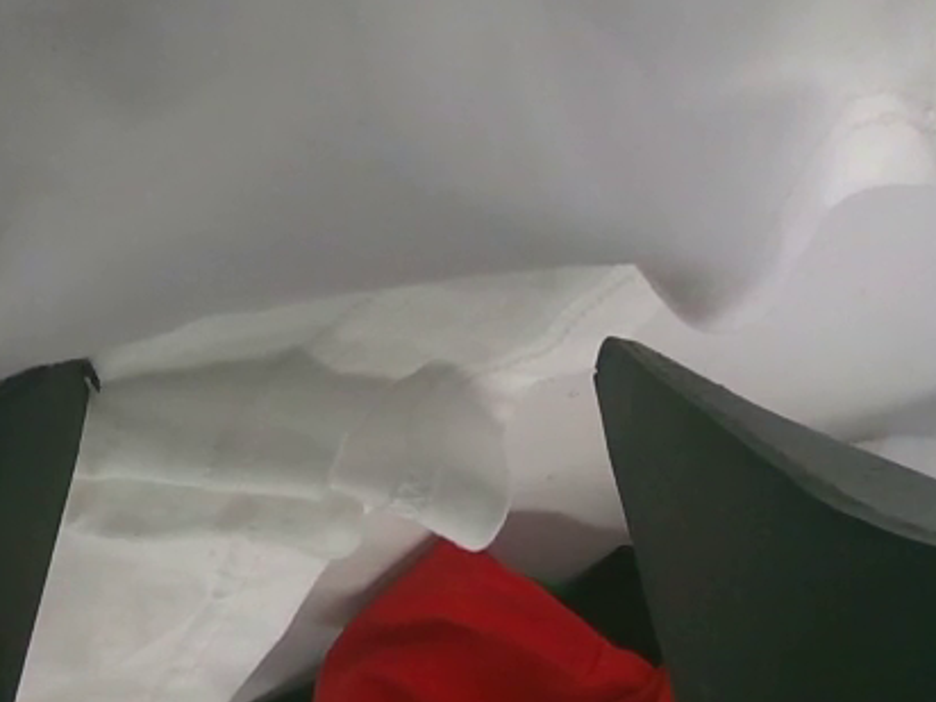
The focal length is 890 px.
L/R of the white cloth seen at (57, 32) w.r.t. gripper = left
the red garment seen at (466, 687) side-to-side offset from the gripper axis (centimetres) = right 3.2
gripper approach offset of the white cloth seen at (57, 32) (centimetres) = 0.8
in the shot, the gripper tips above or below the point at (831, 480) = above
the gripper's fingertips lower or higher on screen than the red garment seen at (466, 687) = higher
